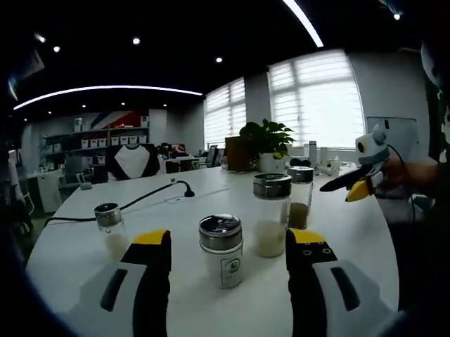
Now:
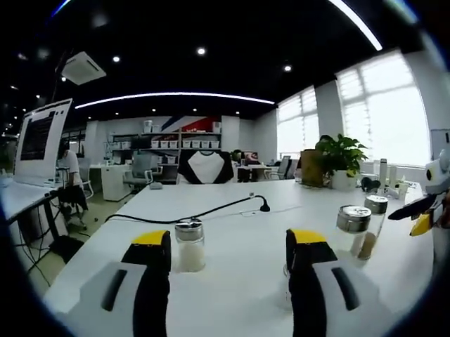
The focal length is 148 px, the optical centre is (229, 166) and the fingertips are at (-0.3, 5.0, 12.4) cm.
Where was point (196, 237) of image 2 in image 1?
[114, 222]
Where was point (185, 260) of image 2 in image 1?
[111, 249]
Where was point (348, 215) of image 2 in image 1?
[264, 181]
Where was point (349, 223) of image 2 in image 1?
[266, 189]
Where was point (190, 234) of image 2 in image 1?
[108, 219]
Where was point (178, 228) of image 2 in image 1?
[97, 214]
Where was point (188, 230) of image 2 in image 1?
[104, 214]
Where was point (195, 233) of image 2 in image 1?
[111, 217]
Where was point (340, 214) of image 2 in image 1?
[256, 182]
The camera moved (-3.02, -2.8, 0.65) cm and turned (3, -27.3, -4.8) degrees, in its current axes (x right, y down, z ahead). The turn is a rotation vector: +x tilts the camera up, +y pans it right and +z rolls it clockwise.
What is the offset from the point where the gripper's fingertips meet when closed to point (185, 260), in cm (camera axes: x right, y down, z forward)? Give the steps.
In image 1: (111, 249)
Lens distortion: large, but it mostly cancels out here
With the camera's turn undone = (111, 249) rotated by (-3, 27.3, 4.8) degrees = (193, 235)
Shift in y = 235 - 260 = -25 px
Pixels from centre = 235 - 166 = 69 px
Depth = (focal length * move down - pixels from centre * move ahead) / shift = (148 * (-2.8) - 69 * 0.65) / (-25) = (-414.4 - 44.85) / (-25) = -459.25 / (-25) = 18.4 cm
Right of the camera ≈ -6.8 cm
Down from the camera ≈ 14.2 cm
From the fingertips = (right, down, depth) - fingertips = (-6.8, 14.2, 18.4) - (-0.3, 5.0, 12.4) = (-6.5, 9.2, 6.0) cm
Between the fingers? no
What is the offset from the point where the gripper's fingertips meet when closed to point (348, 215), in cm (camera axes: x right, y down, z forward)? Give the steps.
In image 1: (264, 181)
Lens distortion: too large to triangulate
Depth ≈ 13.5 cm
Right of the camera ≈ 15.0 cm
Down from the camera ≈ 6.2 cm
From the fingertips = (right, down, depth) - fingertips = (15.0, 6.2, 13.5) - (-0.3, 5.0, 12.4) = (15.3, 1.2, 1.1) cm
Between the fingers? no
